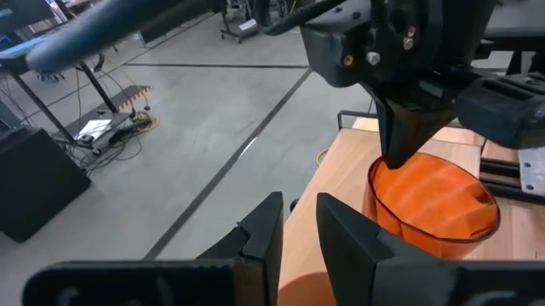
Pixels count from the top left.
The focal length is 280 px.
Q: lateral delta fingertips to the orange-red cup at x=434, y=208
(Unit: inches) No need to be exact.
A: right by 5 inches
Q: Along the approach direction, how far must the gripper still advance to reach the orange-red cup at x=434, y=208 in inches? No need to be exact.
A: 4 inches
